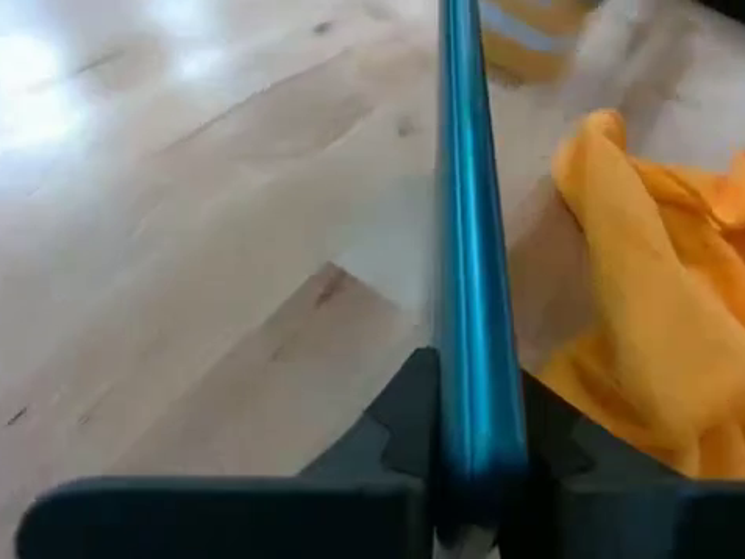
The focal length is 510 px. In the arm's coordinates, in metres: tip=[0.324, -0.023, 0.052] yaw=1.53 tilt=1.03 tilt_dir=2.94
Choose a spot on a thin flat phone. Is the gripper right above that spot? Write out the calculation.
Thin flat phone: at (467, 234)
Where the gripper would land: (382, 475)
Error right in the picture: about -0.008 m, after correcting for the viewing angle (in raw pixels, the point is right of the landing spot)
Error up in the picture: about 0.005 m
Picture right, in the arm's axes = (cos(yaw), sin(yaw)) = (cos(1.53), sin(1.53)) = (0.041, 0.999)
Picture up, in the arm's axes = (-sin(yaw), cos(yaw)) = (-0.999, 0.041)
Move = error right * picture right + error up * picture up = -0.008 * (0.041, 0.999) + 0.005 * (-0.999, 0.041) = (-0.005, -0.008) m
New position = tip + move = (0.324, -0.023) + (-0.005, -0.008) = (0.319, -0.031) m
Length of the move = sqrt((-0.005)^2 + (-0.008)^2) = 0.009 m
Lined up (within 0.02 m)? 0.009 < 0.02, so yes
